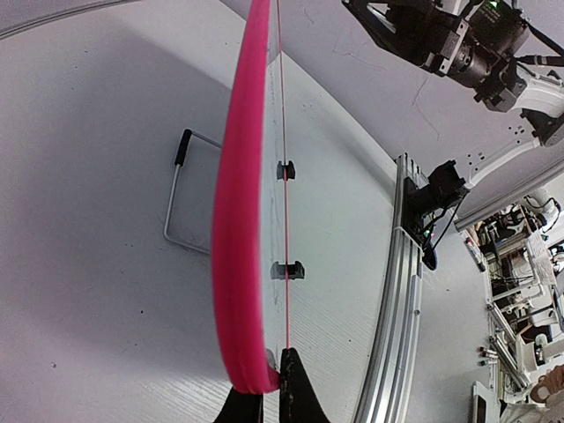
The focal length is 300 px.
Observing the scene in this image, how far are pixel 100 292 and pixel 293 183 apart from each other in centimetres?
31.5

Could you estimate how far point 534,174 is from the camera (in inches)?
25.58

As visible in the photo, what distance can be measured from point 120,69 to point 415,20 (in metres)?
0.376

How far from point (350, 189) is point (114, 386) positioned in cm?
48.2

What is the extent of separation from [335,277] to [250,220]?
38.8 cm

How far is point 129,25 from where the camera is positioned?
410mm

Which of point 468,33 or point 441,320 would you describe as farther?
point 441,320

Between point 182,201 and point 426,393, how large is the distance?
50.1 cm

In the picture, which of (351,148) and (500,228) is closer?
(351,148)

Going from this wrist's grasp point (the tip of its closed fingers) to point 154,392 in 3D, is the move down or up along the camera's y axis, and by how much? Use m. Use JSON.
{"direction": "down", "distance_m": 0.112}

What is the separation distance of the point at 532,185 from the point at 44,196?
1.062m

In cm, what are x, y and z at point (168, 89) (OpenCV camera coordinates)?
(-15.3, -16.9, 39.4)

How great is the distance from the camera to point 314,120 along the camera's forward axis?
1.959 ft

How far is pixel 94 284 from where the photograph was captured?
9.04 inches

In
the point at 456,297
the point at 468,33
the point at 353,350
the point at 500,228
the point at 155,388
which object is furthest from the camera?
the point at 500,228

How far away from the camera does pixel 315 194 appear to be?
47.9 centimetres

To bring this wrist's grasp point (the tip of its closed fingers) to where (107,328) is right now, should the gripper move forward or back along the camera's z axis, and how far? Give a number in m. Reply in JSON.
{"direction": "forward", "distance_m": 0.124}

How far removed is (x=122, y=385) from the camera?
0.662ft

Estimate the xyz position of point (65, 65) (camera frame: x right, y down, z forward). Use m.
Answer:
(-0.279, -0.187, 0.304)

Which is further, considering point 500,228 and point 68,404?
point 500,228

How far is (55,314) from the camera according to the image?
0.196 metres

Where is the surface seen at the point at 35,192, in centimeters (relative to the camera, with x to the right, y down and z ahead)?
(-23.1, -1.3, 22.7)

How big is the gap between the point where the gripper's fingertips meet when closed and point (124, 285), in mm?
207

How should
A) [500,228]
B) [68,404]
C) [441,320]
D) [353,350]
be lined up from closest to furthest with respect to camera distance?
1. [68,404]
2. [353,350]
3. [441,320]
4. [500,228]

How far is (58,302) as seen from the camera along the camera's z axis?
0.202m

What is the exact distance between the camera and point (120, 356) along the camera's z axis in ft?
0.699

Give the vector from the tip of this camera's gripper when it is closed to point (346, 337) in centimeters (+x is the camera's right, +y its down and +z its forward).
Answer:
(9.8, 12.6, 28.1)
